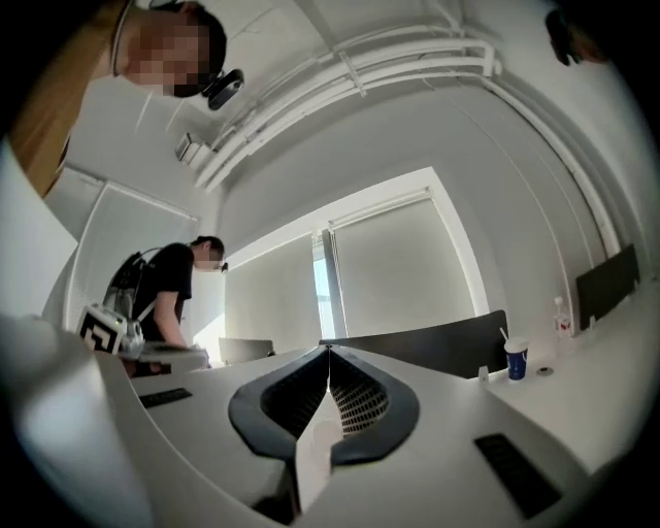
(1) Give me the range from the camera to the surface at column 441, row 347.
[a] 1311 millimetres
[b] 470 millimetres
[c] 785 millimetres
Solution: b
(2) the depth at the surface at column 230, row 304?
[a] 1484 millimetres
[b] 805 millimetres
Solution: a
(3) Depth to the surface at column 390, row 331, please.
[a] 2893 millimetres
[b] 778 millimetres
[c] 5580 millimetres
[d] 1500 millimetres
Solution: b
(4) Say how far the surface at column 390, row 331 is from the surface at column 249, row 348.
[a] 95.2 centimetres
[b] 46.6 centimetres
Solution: a
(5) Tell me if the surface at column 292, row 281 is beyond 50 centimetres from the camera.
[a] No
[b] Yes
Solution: b
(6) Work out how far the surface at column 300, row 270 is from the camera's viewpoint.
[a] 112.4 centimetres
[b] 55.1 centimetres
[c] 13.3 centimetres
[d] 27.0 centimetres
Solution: a
